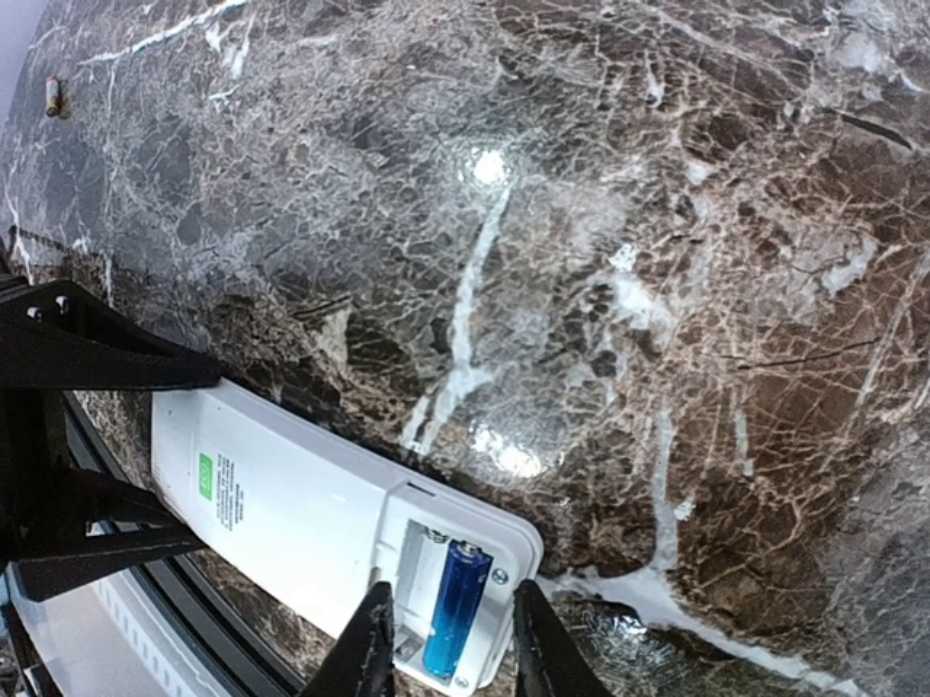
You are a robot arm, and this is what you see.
If a cover slid in from the right edge of the image, would the green ECO sticker near (205, 461) be hidden after or before the blue battery near (467, 569)?
After
If a robot that mixes up left and right were told to grab the one on the right in this view, which of the green ECO sticker near (205, 461) or the blue battery near (467, 569) would it grab?
The green ECO sticker
